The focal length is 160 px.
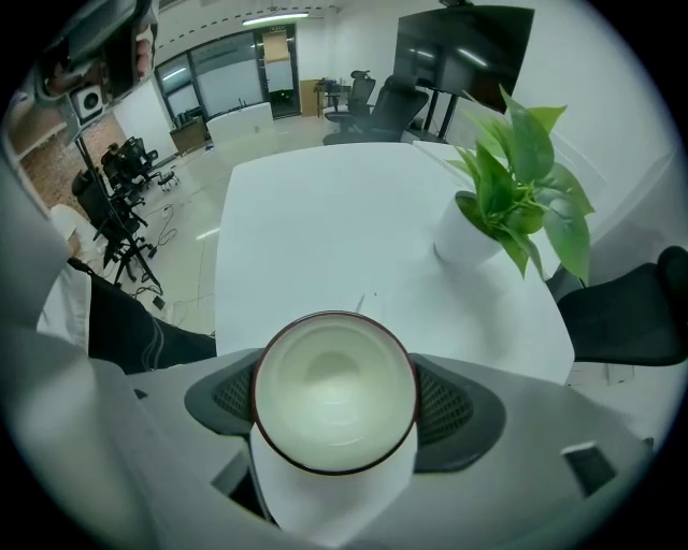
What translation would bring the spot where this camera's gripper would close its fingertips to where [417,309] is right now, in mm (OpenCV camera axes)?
(98, -9, 73)

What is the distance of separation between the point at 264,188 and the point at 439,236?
332 millimetres

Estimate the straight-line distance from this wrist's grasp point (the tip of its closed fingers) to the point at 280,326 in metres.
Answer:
0.091

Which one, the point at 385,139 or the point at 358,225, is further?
the point at 385,139

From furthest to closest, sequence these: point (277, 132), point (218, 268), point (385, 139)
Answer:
point (277, 132), point (385, 139), point (218, 268)

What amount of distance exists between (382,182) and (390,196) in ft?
0.152

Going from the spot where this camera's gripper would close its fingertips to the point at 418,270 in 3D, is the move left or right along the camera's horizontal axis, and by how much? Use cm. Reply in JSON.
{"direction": "right", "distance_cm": 11.0}

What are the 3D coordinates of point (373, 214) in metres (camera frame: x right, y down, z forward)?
(0.052, -0.095, 0.250)

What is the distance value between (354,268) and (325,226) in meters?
0.083

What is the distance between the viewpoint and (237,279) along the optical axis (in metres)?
0.199

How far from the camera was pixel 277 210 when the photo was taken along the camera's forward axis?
25.8cm

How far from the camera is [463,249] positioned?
194 millimetres

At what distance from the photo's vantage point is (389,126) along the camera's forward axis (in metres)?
0.954

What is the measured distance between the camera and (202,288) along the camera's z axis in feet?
3.175

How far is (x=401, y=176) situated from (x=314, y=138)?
268.6cm

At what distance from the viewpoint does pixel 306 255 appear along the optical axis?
216 millimetres

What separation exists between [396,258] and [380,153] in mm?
324

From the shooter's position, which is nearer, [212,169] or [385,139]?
[385,139]

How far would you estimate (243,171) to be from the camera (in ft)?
1.084

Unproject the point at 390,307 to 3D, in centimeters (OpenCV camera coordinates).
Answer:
(5.8, 4.0, 18.2)

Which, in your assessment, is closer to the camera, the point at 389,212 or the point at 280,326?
the point at 280,326

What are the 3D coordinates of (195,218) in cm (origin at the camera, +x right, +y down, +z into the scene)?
(-149.6, -56.0, 128.1)

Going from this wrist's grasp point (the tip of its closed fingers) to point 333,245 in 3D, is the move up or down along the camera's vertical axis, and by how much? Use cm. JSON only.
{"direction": "up", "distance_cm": 9.2}

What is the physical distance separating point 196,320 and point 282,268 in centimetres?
116.0

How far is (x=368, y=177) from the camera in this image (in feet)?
0.982

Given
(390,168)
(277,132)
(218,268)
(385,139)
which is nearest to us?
(218,268)

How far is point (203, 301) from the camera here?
0.925m
